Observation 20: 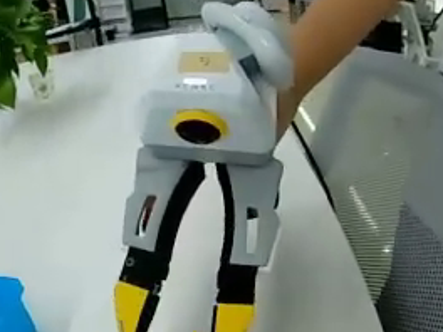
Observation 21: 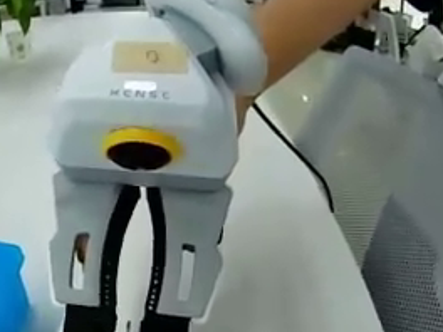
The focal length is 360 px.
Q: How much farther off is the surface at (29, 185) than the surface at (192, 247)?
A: 18.1 centimeters
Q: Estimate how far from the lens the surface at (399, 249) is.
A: 31.3 centimeters
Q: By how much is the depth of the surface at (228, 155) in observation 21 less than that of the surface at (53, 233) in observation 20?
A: 20.9 centimeters
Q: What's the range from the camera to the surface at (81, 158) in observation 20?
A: 51.6 centimeters
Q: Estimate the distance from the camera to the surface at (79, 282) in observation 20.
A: 28.4 centimeters
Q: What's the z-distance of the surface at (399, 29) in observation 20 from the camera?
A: 443.9 centimeters
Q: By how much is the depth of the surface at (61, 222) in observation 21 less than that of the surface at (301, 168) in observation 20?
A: 30.1 centimeters
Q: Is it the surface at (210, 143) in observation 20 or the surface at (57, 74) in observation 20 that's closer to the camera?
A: the surface at (210, 143) in observation 20
